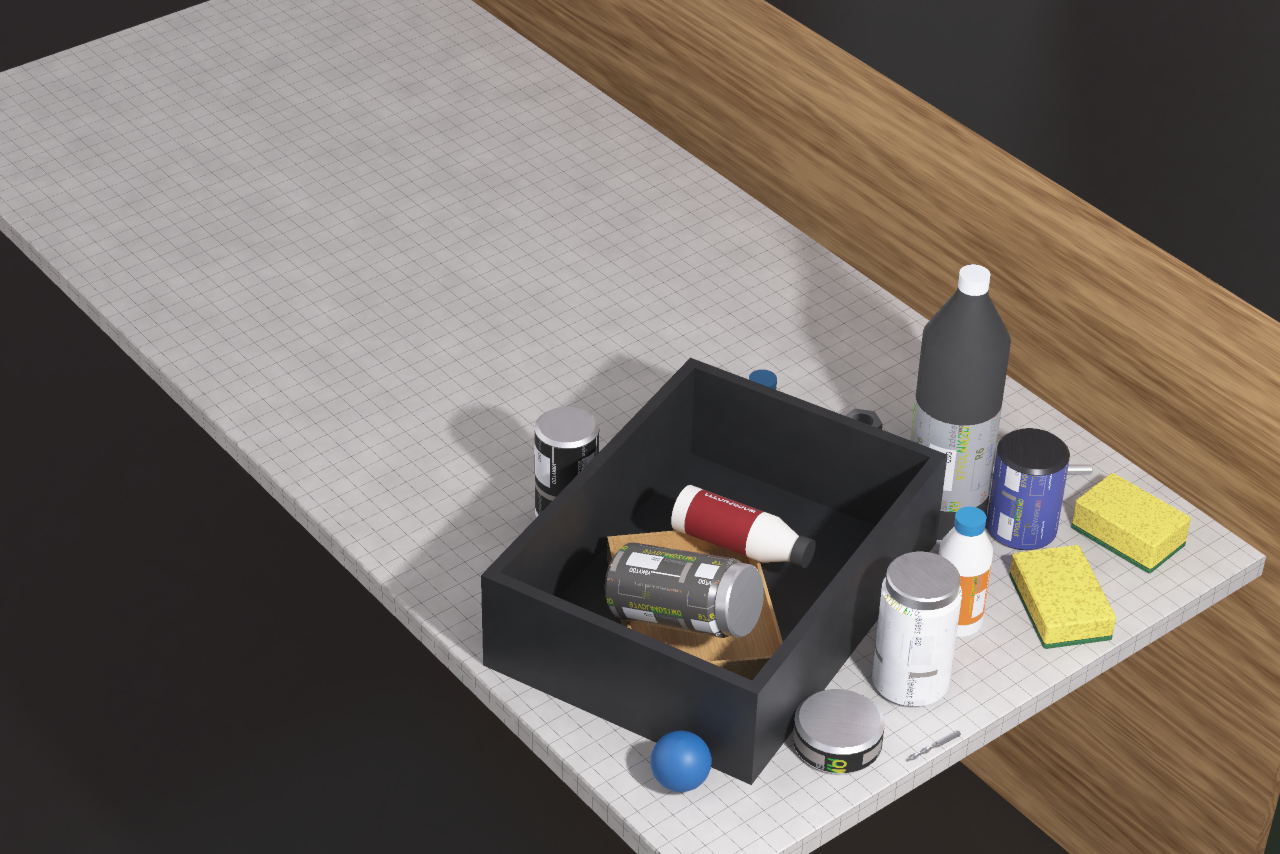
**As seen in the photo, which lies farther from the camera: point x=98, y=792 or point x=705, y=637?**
point x=98, y=792

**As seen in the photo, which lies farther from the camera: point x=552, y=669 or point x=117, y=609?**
point x=117, y=609

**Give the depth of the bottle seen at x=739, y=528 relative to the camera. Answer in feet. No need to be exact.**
8

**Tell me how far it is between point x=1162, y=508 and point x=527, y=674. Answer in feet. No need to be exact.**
2

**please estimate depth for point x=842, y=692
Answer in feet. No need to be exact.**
8

